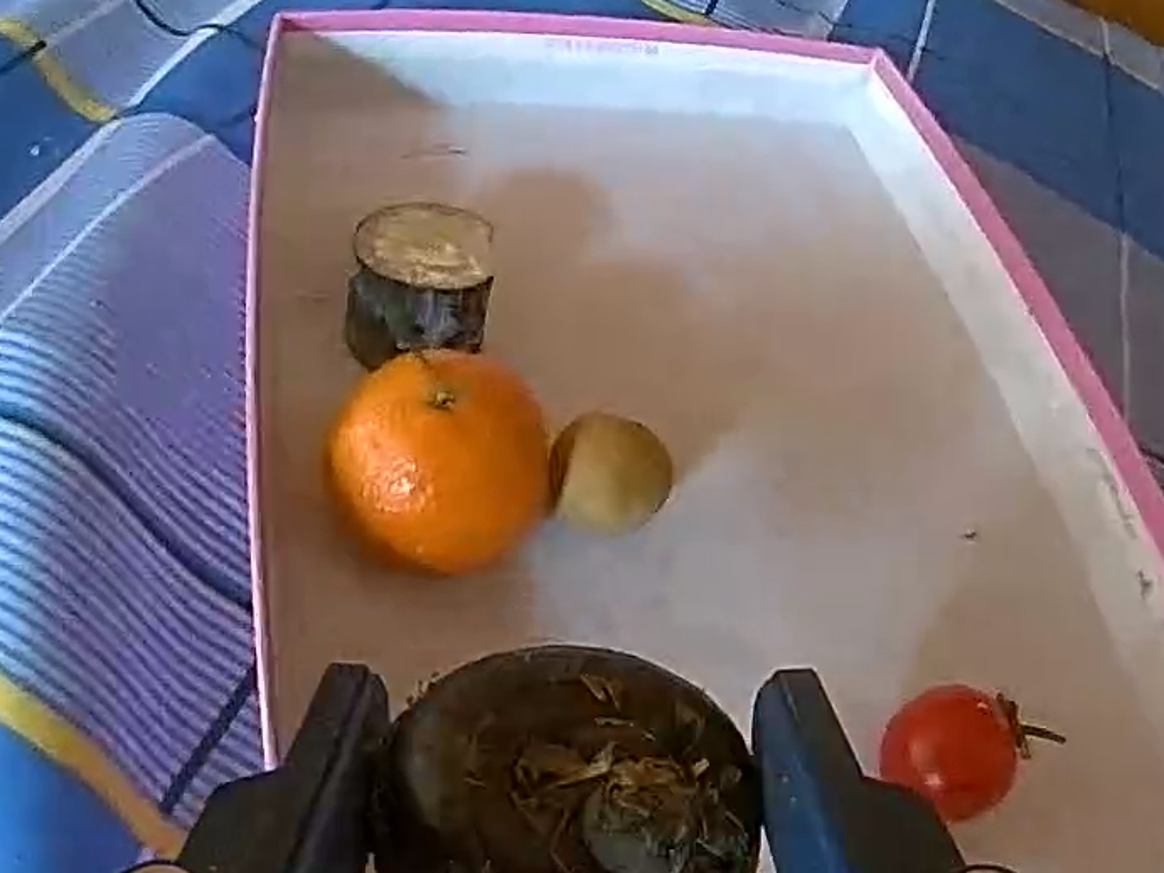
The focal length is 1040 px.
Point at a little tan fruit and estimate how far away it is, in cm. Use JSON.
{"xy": [610, 471], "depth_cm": 19.4}
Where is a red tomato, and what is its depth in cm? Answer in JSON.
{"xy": [949, 750], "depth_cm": 16.6}
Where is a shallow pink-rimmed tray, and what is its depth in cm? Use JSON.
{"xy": [1114, 459], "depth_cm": 21.6}
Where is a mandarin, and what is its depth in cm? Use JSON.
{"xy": [437, 459], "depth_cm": 17.5}
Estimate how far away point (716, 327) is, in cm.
25.1
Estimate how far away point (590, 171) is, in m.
0.279
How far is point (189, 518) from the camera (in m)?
0.187
